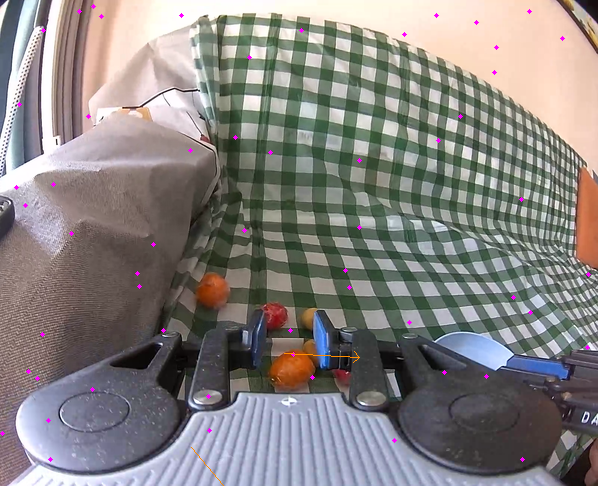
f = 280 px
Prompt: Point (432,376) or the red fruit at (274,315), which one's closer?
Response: point (432,376)

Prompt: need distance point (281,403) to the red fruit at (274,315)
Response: 224mm

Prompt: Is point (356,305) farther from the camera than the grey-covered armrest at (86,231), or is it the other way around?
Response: point (356,305)

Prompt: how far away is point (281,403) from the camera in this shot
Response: 57mm

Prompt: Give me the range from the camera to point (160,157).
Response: 264mm

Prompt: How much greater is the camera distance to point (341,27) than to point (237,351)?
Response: 360mm

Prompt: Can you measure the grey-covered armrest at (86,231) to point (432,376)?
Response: 186mm

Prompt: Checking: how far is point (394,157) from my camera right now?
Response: 549mm

